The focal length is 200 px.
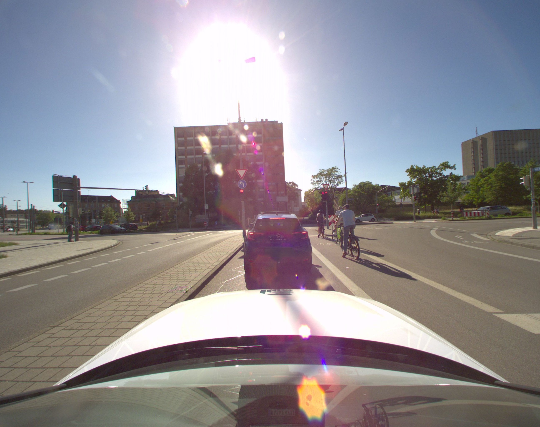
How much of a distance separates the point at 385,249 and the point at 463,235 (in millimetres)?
6805

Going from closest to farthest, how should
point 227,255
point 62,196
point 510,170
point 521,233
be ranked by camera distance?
point 227,255, point 521,233, point 62,196, point 510,170

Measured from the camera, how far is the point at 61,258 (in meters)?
8.73

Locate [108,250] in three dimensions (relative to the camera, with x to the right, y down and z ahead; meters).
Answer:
(-9.18, 2.10, 11.19)

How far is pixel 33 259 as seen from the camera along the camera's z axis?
29.9ft

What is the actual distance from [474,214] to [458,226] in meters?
13.1

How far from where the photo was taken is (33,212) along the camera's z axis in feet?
176

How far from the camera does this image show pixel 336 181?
72.4 meters

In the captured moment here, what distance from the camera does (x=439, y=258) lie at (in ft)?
21.2

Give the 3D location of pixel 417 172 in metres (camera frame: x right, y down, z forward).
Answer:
(33.72, -9.21, 47.36)

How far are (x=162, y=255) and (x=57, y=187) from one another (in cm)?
1880

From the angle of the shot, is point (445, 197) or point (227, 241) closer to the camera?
point (227, 241)

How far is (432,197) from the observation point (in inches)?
1660

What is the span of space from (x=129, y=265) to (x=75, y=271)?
1.49 meters

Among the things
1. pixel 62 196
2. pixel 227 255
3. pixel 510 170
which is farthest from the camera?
pixel 510 170

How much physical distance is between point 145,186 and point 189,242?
63.3 ft

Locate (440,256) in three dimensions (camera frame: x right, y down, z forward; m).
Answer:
(5.51, 1.45, 6.67)

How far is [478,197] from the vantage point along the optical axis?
4515 cm

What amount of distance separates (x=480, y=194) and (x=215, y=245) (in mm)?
61479

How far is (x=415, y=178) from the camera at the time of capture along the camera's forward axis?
47760 mm

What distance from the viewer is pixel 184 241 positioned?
13016 mm

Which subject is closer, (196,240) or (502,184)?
(196,240)

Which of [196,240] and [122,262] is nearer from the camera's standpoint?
[122,262]
